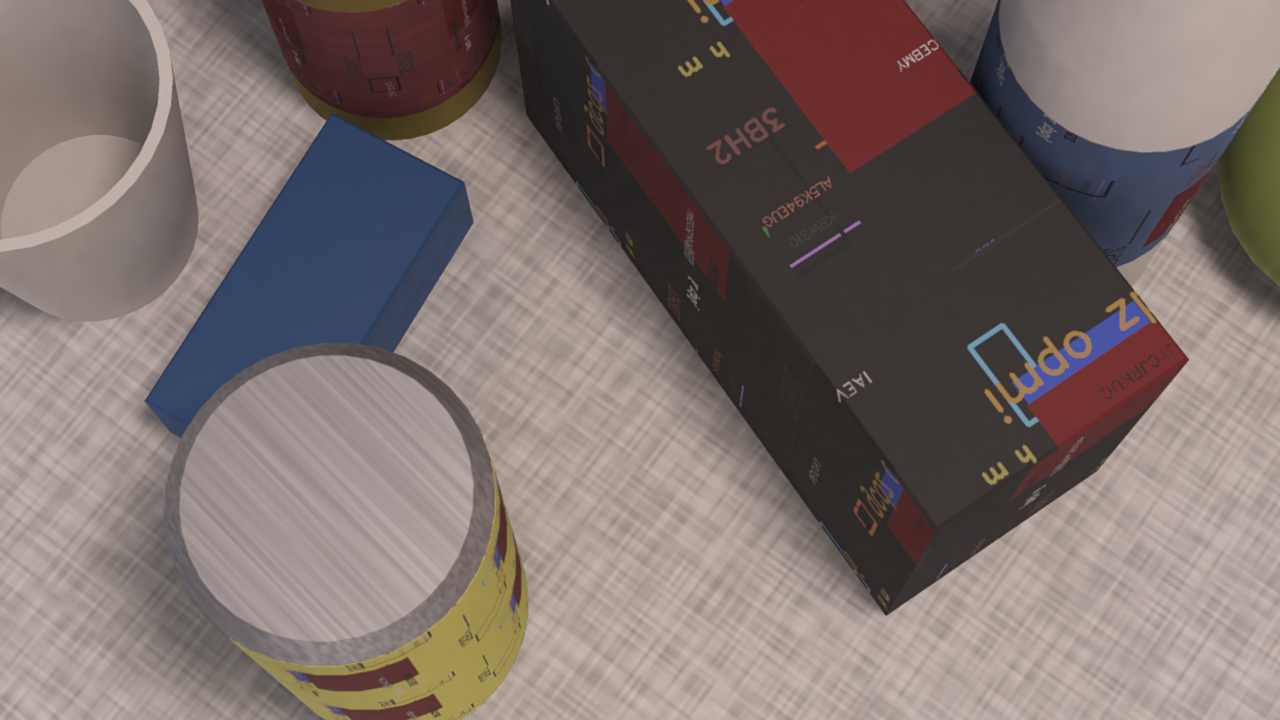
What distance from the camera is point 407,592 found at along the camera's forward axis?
1.312ft

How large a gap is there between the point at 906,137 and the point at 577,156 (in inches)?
4.28

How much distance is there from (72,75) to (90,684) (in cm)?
15.6

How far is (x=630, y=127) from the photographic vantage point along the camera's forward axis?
462 millimetres

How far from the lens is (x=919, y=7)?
22.51 inches

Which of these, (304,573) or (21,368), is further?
(21,368)

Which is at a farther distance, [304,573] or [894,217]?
[894,217]

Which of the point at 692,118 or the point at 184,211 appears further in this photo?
the point at 184,211

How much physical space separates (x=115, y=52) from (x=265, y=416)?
0.484ft

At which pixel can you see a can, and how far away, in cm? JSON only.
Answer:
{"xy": [350, 534], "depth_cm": 40.3}

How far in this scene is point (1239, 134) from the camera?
0.511m

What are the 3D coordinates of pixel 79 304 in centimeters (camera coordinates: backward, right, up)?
(-52.4, -14.2, 1.4)

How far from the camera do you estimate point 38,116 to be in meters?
0.543

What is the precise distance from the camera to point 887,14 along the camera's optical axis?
18.21 inches

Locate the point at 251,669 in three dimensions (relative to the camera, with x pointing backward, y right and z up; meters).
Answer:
(-0.518, -0.098, -0.078)

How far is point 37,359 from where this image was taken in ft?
1.780

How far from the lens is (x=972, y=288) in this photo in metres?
0.443

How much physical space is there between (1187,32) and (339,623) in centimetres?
19.9
